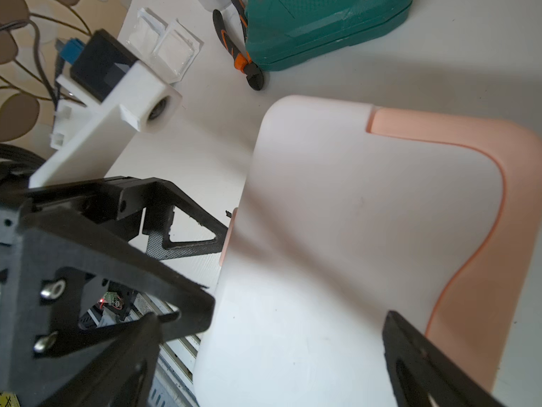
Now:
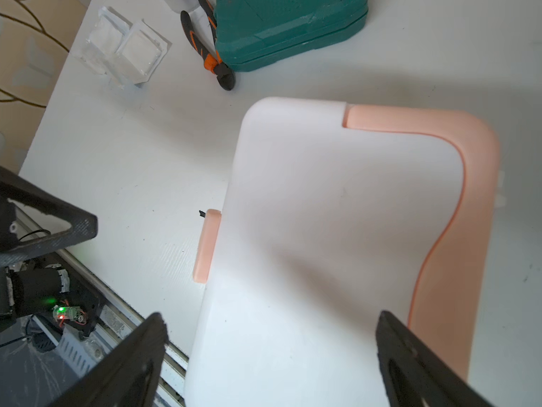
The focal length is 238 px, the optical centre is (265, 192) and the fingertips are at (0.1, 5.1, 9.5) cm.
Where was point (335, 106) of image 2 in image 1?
[360, 109]
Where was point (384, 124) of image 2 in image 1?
[413, 131]
